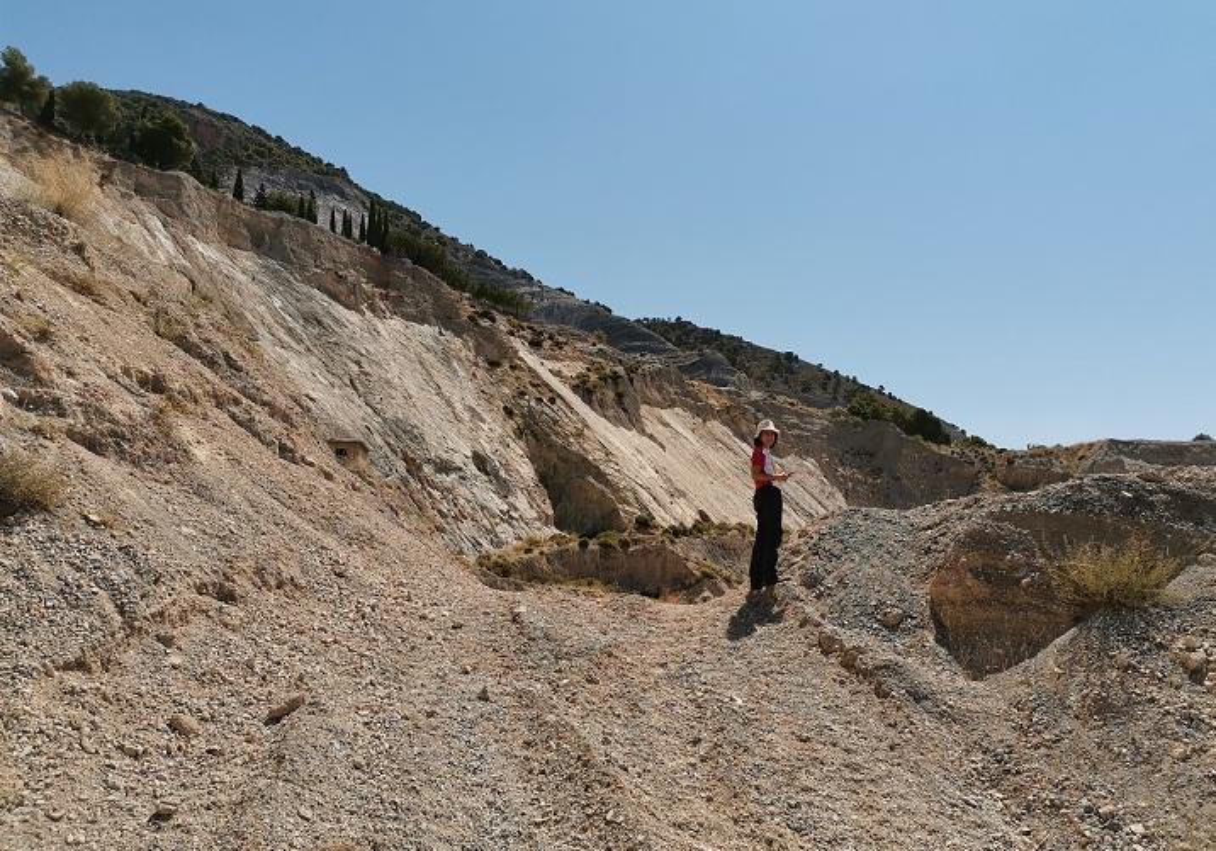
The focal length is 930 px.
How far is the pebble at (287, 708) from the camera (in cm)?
727.3
